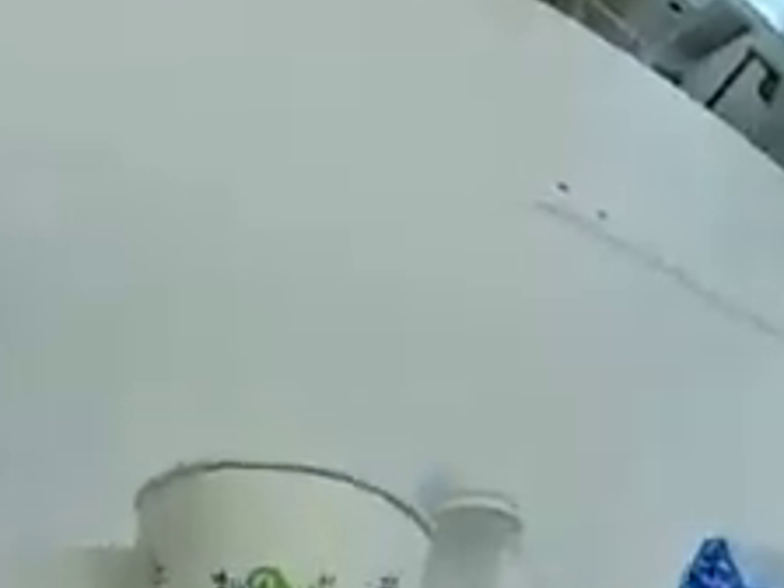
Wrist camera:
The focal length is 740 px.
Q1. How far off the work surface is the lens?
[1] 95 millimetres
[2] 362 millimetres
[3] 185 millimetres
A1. [3]

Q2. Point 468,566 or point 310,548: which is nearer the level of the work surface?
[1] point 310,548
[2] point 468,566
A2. [2]

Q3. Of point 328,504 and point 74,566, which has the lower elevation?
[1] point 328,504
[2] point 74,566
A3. [2]

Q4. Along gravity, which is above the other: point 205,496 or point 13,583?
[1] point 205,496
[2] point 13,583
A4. [1]

